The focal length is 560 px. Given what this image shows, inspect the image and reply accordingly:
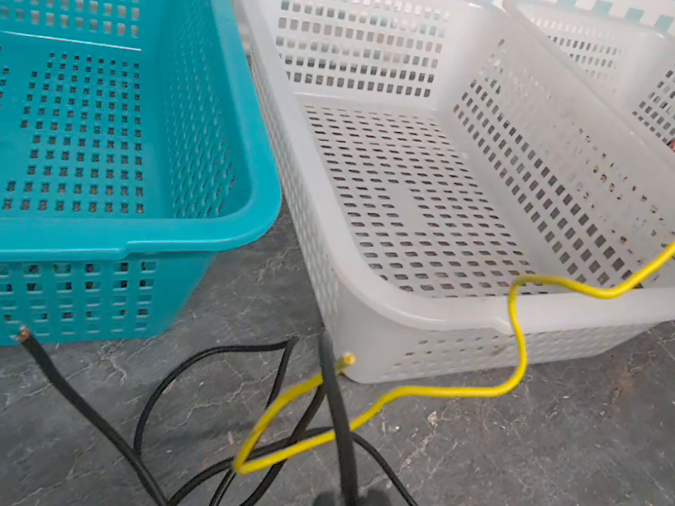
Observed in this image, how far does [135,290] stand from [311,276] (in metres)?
0.116

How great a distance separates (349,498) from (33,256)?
139mm

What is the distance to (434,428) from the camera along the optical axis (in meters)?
0.308

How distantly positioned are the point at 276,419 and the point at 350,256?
0.344ft

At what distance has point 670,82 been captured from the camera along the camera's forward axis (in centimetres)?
62.6

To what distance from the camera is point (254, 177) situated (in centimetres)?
23.8

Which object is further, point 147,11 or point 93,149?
point 147,11

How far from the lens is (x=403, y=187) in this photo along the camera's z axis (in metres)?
0.441

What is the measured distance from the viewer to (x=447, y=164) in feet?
1.582

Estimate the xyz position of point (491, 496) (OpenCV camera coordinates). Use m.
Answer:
(0.079, 0.115, 0.291)

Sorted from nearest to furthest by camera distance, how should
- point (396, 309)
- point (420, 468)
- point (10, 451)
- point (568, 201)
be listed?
point (396, 309), point (10, 451), point (420, 468), point (568, 201)

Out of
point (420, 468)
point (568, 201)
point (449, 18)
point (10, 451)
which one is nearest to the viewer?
point (10, 451)

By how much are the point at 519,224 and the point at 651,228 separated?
0.104 metres

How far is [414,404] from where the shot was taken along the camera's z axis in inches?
12.36

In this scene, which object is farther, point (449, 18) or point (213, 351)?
point (449, 18)

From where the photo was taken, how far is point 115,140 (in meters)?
0.385

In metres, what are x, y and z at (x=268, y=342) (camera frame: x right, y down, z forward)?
(-0.038, 0.045, 0.314)

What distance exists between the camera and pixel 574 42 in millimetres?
599

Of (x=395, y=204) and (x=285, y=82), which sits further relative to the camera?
(x=395, y=204)

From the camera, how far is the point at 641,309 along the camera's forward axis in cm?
25.3

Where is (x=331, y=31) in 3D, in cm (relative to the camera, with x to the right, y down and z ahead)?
(-0.4, -18.2, 47.2)

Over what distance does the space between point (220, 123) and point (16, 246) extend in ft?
0.423

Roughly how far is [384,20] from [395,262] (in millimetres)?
226
